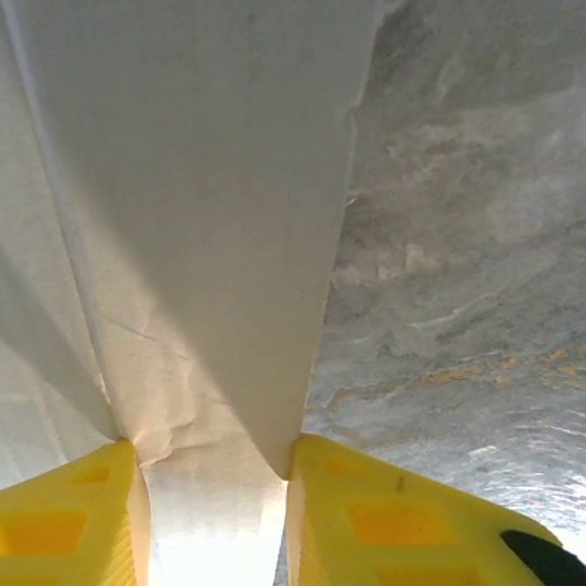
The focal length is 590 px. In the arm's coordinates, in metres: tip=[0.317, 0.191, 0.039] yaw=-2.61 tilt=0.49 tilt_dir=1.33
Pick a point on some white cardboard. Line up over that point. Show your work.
White cardboard: pixel (26, 244)
Going straight down, the gripper lands at: (238, 413)
Error right in the image ≈ -0.038 m
Error up in the image ≈ 0.025 m
Image right, in the arm's axes = (cos(yaw), sin(yaw)) = (cos(-2.61), sin(-2.61)) = (-0.862, -0.507)
Image up, in the arm's axes = (-sin(yaw), cos(yaw)) = (0.507, -0.862)
Move = error right · image right + error up · image up = -0.038 · (-0.862, -0.507) + 0.025 · (0.507, -0.862) = (0.045, -0.002) m
New position = tip + move = (0.317, 0.191) + (0.045, -0.002) = (0.362, 0.189) m
Length of the move = √(0.045² + (-0.002)²) = 0.045 m
Lined up already (within 0.02 m)? 0.045 ≥ 0.02, so no
